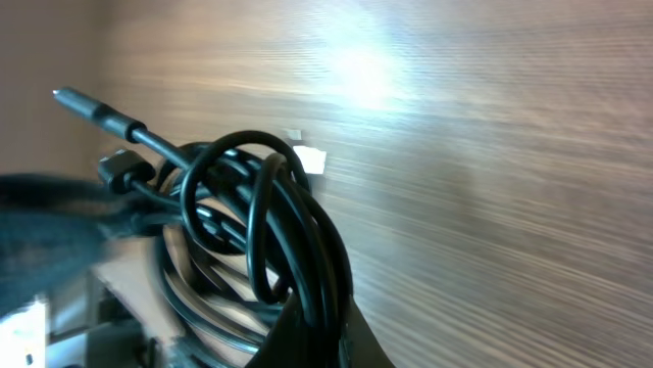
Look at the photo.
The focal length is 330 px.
Of the two, point (580, 332) and point (389, 72), the farther is point (389, 72).
Measured from the camera, point (26, 125) sits behind point (349, 221) by 31.3 cm.
In this image, the depth of point (603, 353) is roughly 18.8 cm.
